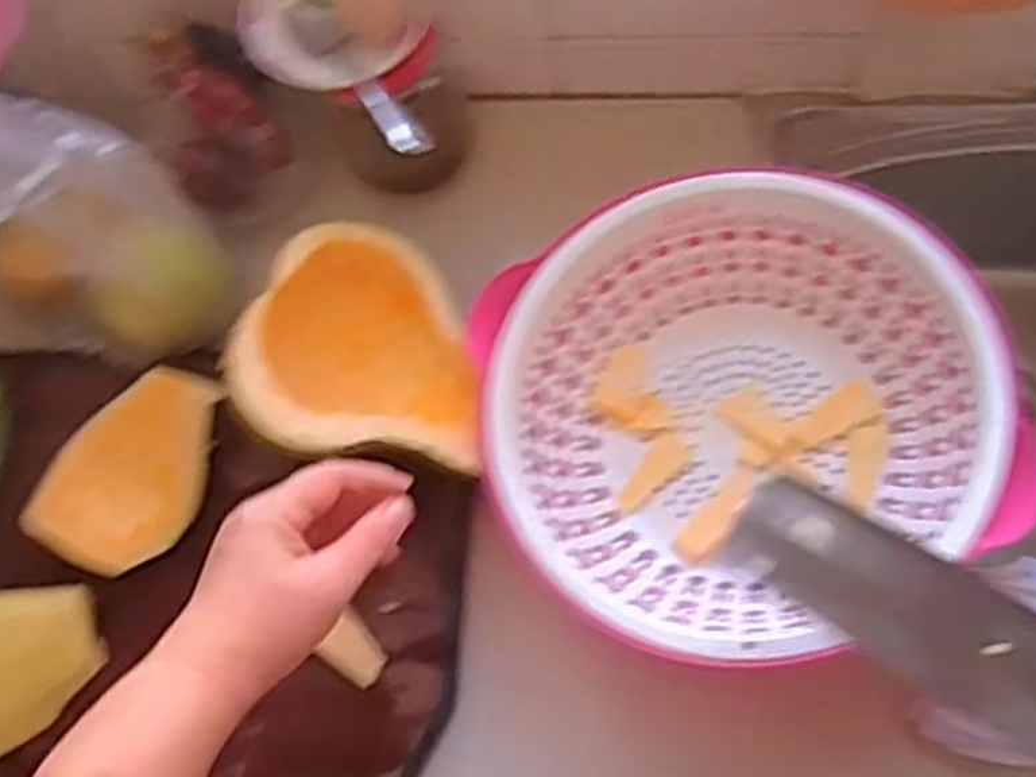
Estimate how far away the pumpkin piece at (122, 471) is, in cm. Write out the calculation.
Opposite edges: (203, 376), (70, 564)
Actual size ≈ 14.2 cm
Apparent size = √((203 - 70)² + (564 - 376)²) = 230 px
Focal length ≈ 1000 px
Distance from the camera = focal length · actual size / apparent size = 1000 · 14.2 / 230 = 61.7 cm
